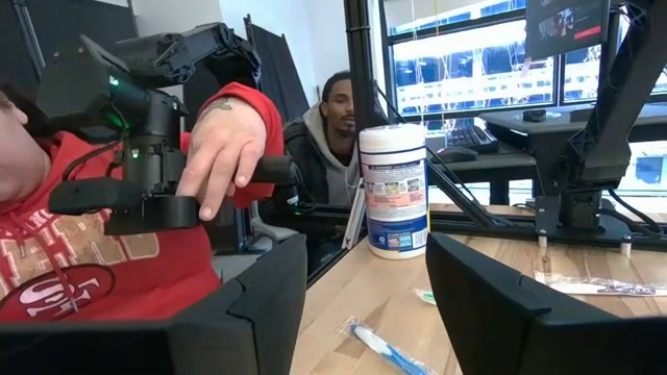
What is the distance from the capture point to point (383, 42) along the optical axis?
3.245 meters

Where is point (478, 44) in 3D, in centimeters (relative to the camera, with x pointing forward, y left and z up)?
(293.9, -122.1, 125.3)

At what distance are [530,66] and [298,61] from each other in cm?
202.3

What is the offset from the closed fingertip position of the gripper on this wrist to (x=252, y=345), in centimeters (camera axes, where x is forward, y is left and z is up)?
(-5.2, 2.6, -0.9)

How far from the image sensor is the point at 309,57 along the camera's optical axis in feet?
10.687

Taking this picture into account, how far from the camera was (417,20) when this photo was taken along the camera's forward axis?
122.15 inches

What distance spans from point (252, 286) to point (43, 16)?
7.019ft

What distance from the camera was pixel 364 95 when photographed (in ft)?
2.079

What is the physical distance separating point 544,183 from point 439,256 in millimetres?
931

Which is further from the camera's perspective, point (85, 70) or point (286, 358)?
point (85, 70)

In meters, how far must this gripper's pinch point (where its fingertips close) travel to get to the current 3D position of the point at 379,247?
0.465

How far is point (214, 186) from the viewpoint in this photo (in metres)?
0.294

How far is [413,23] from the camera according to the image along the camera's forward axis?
312.1 centimetres

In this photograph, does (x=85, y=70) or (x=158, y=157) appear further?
(x=158, y=157)

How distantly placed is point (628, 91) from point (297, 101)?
2.742 m

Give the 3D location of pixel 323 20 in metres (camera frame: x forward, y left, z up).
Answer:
(3.125, 0.153, 1.553)

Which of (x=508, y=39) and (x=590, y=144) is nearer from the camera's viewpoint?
(x=590, y=144)

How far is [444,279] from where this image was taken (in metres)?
0.091

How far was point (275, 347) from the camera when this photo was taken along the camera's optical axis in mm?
71

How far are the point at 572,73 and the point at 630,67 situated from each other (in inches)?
117.74

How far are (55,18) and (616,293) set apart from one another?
2.263 meters

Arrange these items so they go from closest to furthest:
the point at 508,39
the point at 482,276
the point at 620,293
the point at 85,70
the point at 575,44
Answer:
the point at 482,276 < the point at 85,70 < the point at 620,293 < the point at 575,44 < the point at 508,39

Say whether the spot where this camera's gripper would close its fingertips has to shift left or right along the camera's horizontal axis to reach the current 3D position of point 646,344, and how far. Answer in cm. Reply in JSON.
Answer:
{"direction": "right", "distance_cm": 2.5}

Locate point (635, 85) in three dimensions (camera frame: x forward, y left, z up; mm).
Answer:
(407, -361, 123)

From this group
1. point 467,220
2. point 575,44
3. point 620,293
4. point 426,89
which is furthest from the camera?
point 426,89

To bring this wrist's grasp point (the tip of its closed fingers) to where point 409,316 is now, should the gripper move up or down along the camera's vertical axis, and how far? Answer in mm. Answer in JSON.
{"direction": "down", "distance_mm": 139}

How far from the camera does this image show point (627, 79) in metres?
0.405
